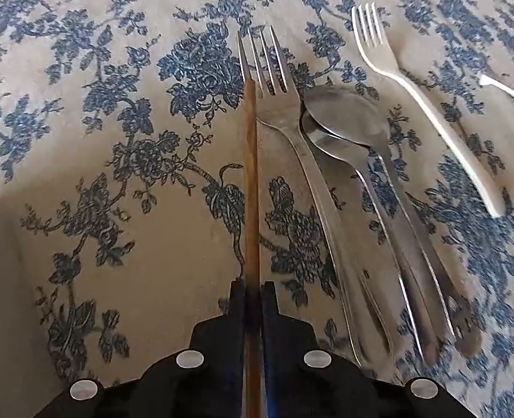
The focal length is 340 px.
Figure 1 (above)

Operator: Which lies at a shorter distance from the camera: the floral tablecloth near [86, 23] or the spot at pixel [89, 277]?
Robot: the spot at pixel [89, 277]
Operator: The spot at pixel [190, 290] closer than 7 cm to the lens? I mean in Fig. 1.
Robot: no
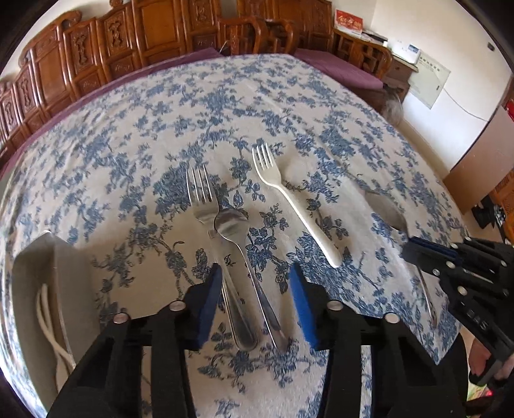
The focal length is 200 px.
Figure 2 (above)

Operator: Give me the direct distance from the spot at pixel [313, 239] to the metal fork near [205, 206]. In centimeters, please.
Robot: 11.2 cm
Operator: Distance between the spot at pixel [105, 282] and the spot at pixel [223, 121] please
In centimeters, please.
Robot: 25.8 cm
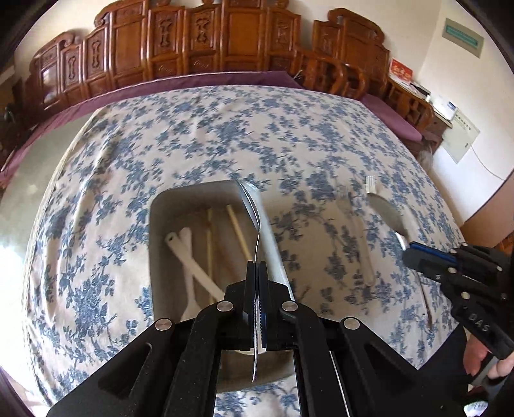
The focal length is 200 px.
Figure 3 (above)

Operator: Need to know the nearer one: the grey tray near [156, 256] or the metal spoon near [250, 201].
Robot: the grey tray
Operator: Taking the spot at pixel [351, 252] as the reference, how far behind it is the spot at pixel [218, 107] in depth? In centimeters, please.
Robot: 17.0 cm
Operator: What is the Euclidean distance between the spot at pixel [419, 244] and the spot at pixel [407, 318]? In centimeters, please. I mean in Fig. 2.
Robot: 9.2 cm
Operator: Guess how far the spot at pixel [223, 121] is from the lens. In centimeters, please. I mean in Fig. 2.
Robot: 26.5 cm
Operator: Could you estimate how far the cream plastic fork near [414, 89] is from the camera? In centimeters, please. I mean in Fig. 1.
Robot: 17.9 cm
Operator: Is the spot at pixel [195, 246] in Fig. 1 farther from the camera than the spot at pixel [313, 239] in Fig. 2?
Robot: no
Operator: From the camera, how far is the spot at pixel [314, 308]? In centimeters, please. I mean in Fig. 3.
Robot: 20.6 cm
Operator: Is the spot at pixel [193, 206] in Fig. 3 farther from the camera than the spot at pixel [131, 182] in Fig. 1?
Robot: yes
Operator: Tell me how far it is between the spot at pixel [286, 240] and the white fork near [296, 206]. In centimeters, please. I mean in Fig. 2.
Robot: 3.7 cm
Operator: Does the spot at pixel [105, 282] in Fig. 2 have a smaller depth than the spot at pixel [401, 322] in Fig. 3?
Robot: yes
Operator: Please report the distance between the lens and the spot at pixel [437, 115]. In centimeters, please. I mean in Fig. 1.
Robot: 17.3 cm
